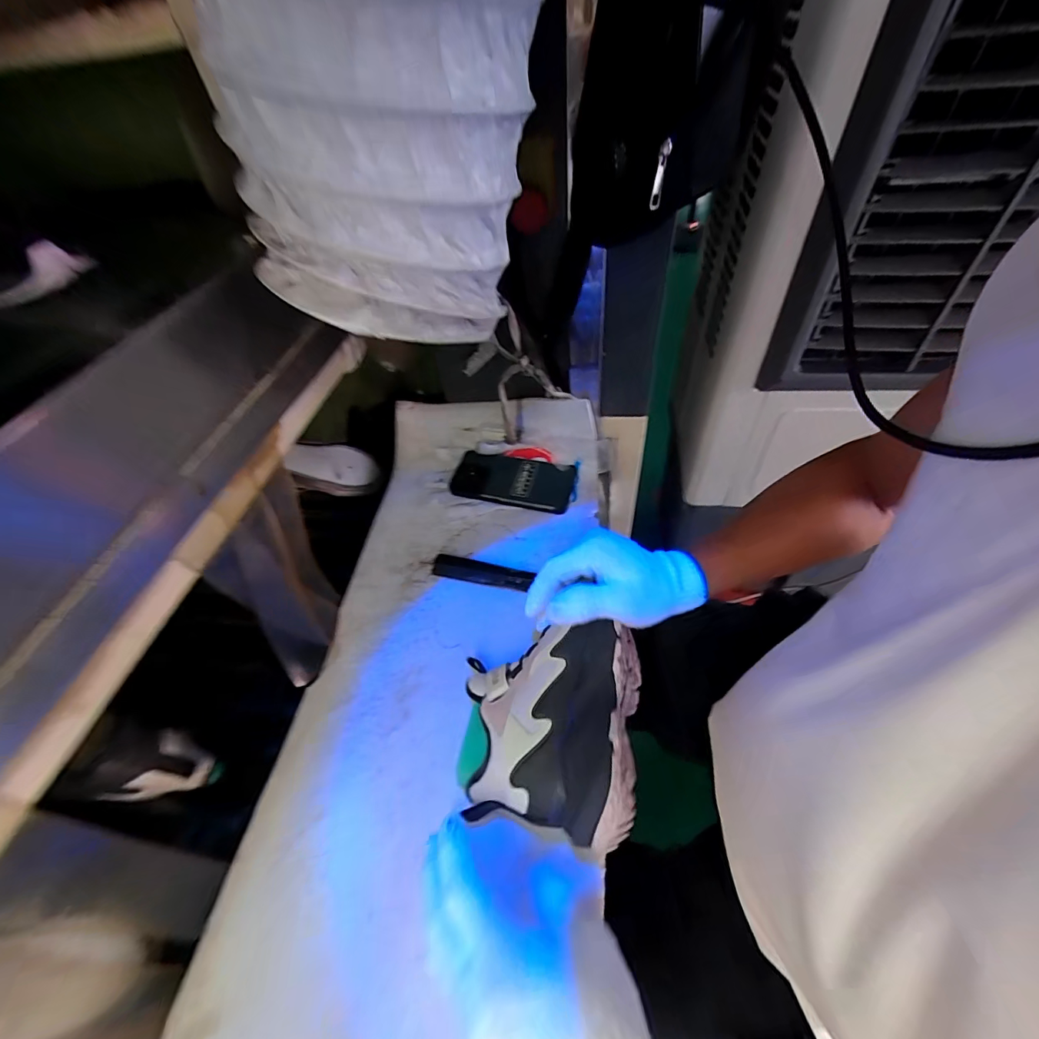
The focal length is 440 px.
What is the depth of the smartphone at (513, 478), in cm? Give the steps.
Edge pixels: (454, 471), (575, 491)
True size across the view ≈ 16.7 cm
Size in pixels = sqrt((575 - 454)^2 + (491 - 471)^2) = 123 px
Distance = focal length * true size / size in pixels = 440 * 16.7 / 123 = 59.7 cm
